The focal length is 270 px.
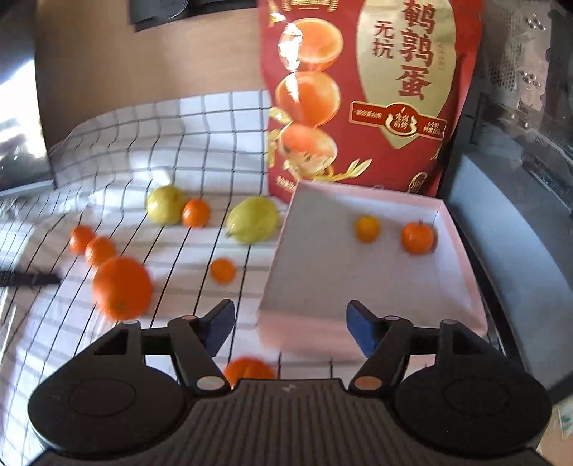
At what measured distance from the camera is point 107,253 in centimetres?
29.9

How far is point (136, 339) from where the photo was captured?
70 mm

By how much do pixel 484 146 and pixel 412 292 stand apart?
0.844 feet

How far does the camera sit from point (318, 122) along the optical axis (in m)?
0.295

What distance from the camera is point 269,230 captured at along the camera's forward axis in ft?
1.055

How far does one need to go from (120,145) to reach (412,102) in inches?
17.95

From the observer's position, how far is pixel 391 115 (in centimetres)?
26.3

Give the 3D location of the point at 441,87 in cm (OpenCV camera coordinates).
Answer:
(17.0, -17.4, 22.7)

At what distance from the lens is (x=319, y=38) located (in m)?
0.233

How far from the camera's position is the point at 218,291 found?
288 mm

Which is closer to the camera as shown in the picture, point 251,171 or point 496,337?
point 496,337

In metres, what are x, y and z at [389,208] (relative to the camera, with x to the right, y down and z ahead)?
(0.128, -0.044, 0.324)

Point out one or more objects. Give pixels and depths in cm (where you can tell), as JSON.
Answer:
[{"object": "lemon", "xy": [255, 219], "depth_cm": 31.0}, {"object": "small orange", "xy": [222, 270], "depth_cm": 28.4}, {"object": "white box", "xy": [358, 279], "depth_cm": 29.6}, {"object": "dark appliance", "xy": [519, 179]}, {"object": "red printed bag", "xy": [358, 89], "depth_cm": 25.5}]

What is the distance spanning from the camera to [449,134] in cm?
26.5

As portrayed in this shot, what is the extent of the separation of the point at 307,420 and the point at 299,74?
1.053 feet

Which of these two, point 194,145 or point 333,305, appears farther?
point 194,145

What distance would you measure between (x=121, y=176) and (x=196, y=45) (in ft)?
0.837
